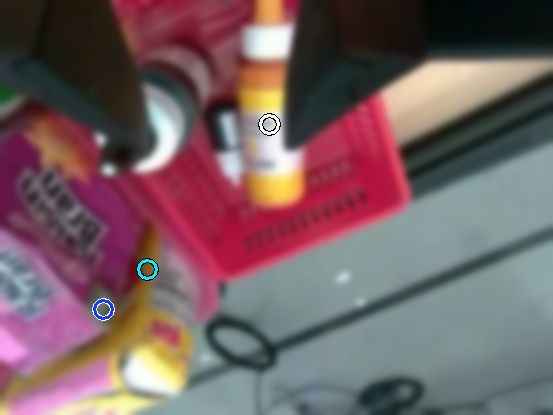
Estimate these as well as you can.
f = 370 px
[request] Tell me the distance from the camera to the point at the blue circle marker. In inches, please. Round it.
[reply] 5
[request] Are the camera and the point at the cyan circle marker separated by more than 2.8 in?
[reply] Yes.
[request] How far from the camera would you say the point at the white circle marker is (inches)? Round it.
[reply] 7
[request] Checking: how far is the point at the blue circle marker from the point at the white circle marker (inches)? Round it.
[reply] 4
